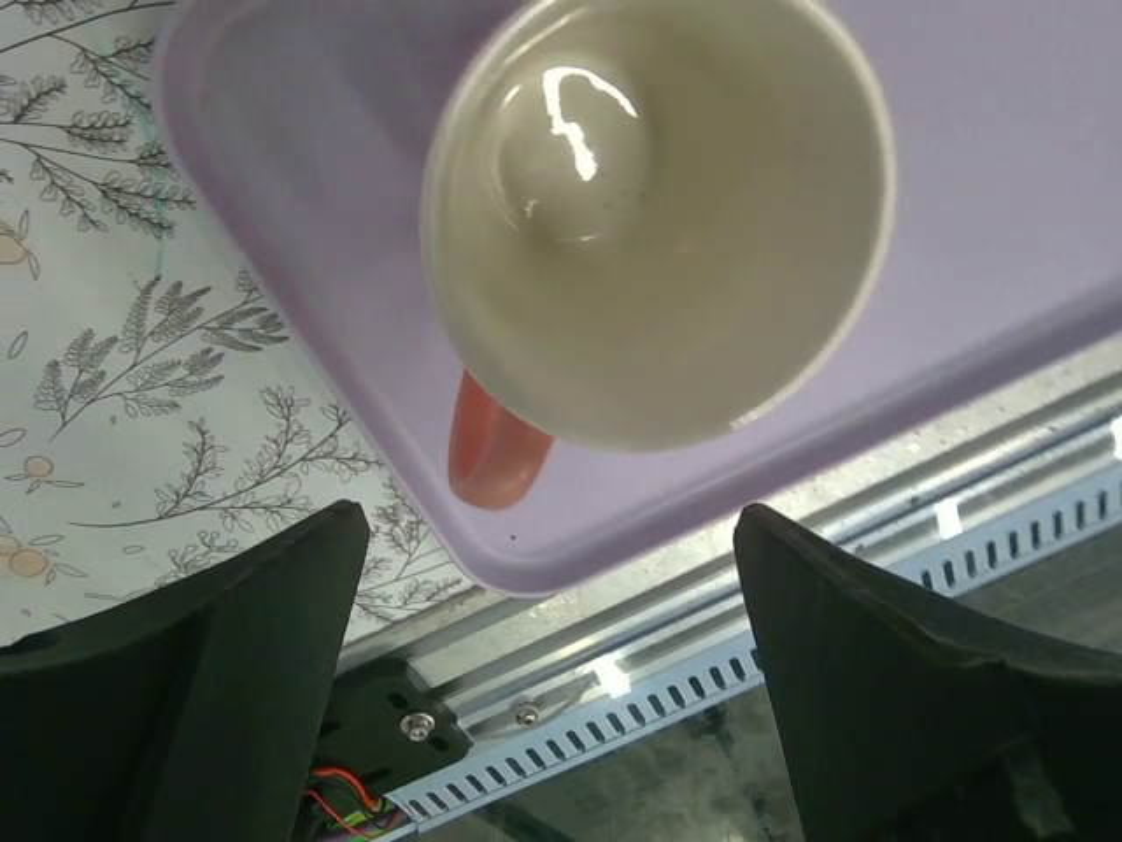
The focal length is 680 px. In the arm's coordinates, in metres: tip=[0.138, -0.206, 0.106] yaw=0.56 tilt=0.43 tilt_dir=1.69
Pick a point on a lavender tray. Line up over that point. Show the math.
Lavender tray: at (1052, 211)
Going straight down, the gripper lands at: (499, 357)
Error right in the image: about 0.196 m
Error up in the image: about 0.045 m
Image right, in the arm's axes = (cos(yaw), sin(yaw)) = (cos(0.56), sin(0.56)) = (0.847, 0.531)
Image up, in the arm's axes = (-sin(yaw), cos(yaw)) = (-0.531, 0.847)
Move = error right * image right + error up * image up = 0.196 * (0.847, 0.531) + 0.045 * (-0.531, 0.847) = (0.142, 0.142) m
Target = tip + move = (0.138, -0.206) + (0.142, 0.142) = (0.280, -0.064) m
Length of the move = sqrt(0.142^2 + 0.142^2) = 0.201 m
Lined up to begin with (within 0.02 m)? 0.201 >= 0.02, so no
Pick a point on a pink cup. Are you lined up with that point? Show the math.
Pink cup: at (658, 211)
Going straight down, the gripper lands at: (499, 357)
Error right in the image: about 0.044 m
Error up in the image: about 0.051 m
Image right, in the arm's axes = (cos(yaw), sin(yaw)) = (cos(0.56), sin(0.56)) = (0.847, 0.531)
Image up, in the arm's axes = (-sin(yaw), cos(yaw)) = (-0.531, 0.847)
Move = error right * image right + error up * image up = 0.044 * (0.847, 0.531) + 0.051 * (-0.531, 0.847) = (0.010, 0.067) m
Target = tip + move = (0.138, -0.206) + (0.010, 0.067) = (0.148, -0.139) m
Length of the move = sqrt(0.010^2 + 0.067^2) = 0.068 m
Lined up (within 0.02 m)? 0.068 >= 0.02, so no
